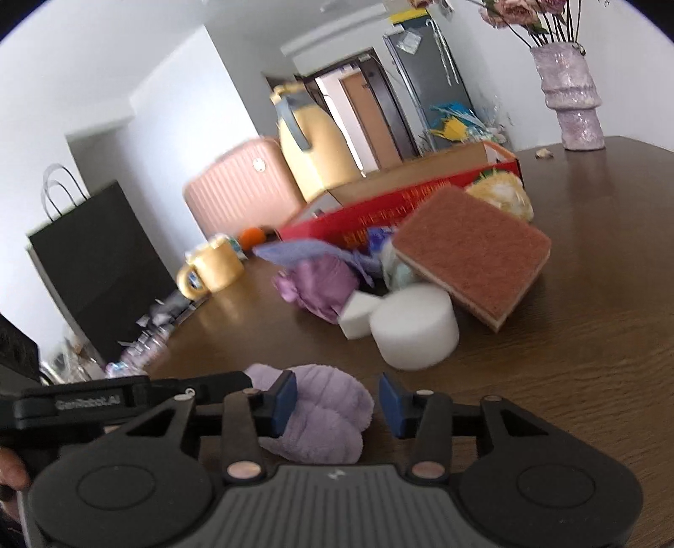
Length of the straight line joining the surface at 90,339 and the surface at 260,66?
374.5 centimetres
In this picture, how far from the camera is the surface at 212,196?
72.9 centimetres
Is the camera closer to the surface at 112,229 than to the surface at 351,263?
no
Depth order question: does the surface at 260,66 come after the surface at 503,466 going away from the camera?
yes
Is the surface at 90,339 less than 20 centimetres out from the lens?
no
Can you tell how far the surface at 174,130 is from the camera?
269.0 centimetres
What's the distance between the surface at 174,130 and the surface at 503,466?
370.7 centimetres
